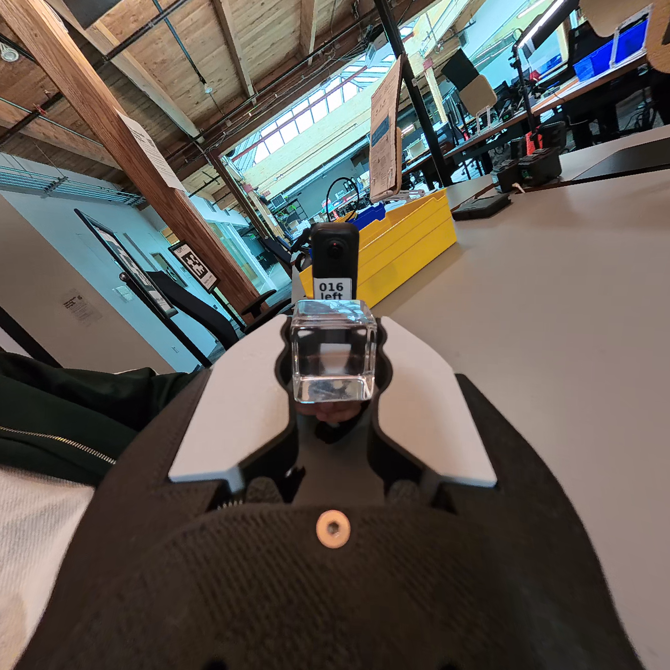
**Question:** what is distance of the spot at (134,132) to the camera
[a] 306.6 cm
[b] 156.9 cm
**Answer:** [b] 156.9 cm

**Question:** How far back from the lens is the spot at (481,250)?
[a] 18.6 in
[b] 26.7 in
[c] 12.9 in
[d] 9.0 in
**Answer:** [a] 18.6 in

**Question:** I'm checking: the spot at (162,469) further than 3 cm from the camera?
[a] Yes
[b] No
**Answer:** [a] Yes

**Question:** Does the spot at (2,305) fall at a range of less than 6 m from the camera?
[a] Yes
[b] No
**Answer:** [a] Yes

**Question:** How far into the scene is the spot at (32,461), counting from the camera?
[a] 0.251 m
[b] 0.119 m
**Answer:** [a] 0.251 m

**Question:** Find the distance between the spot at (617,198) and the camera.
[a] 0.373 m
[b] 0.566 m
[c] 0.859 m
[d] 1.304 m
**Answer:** [a] 0.373 m

